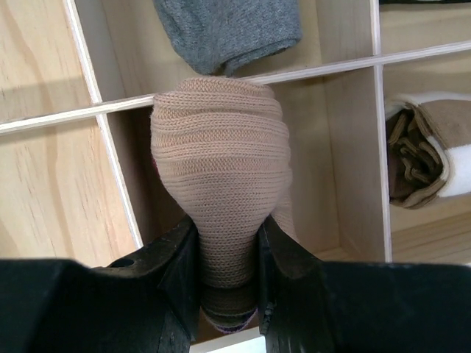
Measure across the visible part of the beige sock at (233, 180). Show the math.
Real size ≈ 6.2 cm
Endpoints: (198, 78), (255, 243)
Apparent size = sqrt((255 - 198)^2 + (243 - 78)^2) = 175 px
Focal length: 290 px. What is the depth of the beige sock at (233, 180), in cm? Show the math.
Depth = focal length * real size / apparent size = 290 * 6.2 / 175 = 10.3 cm
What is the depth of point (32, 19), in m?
0.129
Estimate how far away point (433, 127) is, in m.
0.126
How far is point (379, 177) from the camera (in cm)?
12.9
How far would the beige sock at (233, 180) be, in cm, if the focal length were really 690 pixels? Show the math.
Depth = focal length * real size / apparent size = 690 * 6.2 / 175 = 24.4 cm
